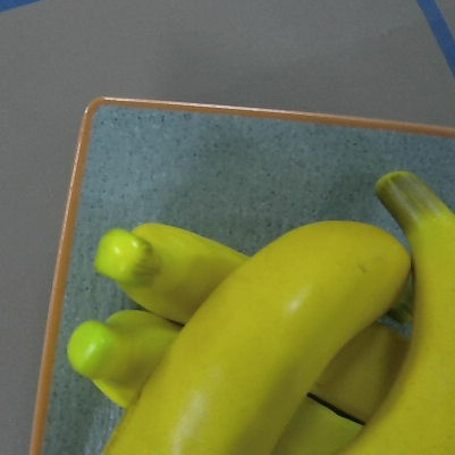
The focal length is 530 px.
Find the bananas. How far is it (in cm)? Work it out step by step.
Position in the image: (301, 342)
Opposite edges: (200, 307), (307, 393)
Apparent size = sqrt((307 - 200)^2 + (393 - 307)^2) = 137 px
Actual size ≈ 3.6 cm
Depth = focal length * actual size / apparent size = 530 * 3.6 / 137 = 13.9 cm
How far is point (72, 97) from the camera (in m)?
0.28
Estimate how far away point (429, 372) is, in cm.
14.3
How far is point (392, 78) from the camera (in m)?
0.29
